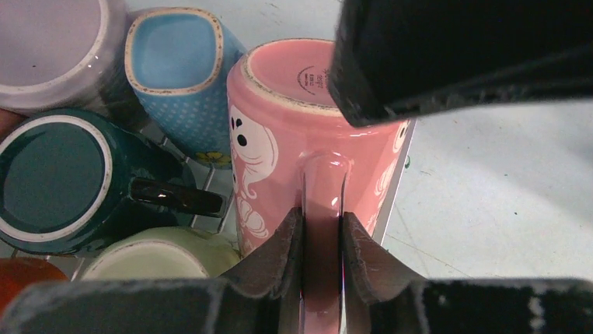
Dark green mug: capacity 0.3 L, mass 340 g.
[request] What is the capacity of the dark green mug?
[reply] 0.3 L
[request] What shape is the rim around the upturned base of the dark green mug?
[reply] Round, like a ring
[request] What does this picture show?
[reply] A black gripper is reaching towards the handle of an upside-down pink mug among other mugs on a rack.
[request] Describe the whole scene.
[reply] Several colourful mugs sit upside down, packed close together on a rack, beside a pale flat surface. Black gripper fingers reach in from the bottom edge towards a pink mug with cartoon drawings on it. Another dark, blurry shape covers part of the upper right.
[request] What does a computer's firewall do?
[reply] It monitors network traffic and blocks connections that its rules don't allow.
[request] Is the pink cup at (x=272, y=138) leftwards compared to the claw? True or false?
[reply] true
